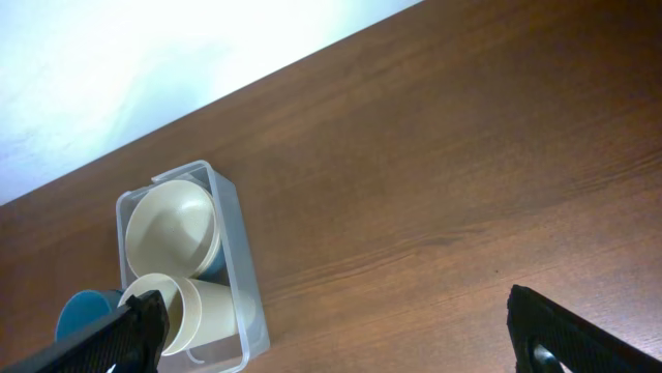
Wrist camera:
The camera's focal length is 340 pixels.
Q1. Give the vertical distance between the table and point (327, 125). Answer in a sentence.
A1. It's 0.000 metres up.

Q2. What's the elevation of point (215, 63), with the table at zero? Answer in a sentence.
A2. It's 0.079 metres up.

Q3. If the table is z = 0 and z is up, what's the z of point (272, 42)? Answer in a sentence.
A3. It's 0.063 metres up.

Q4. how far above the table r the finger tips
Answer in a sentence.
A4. The drop is 0.429 metres.

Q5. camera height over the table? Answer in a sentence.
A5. The camera is at 0.526 metres.

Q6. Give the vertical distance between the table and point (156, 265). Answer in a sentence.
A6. It's 0.060 metres up.

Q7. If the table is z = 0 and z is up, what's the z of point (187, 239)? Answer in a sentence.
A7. It's 0.029 metres up.

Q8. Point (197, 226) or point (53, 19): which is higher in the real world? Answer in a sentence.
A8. Point (53, 19) is higher.

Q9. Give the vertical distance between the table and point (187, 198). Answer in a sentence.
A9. It's 0.067 metres up.

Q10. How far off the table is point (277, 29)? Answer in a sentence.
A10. Its height is 0.083 metres.

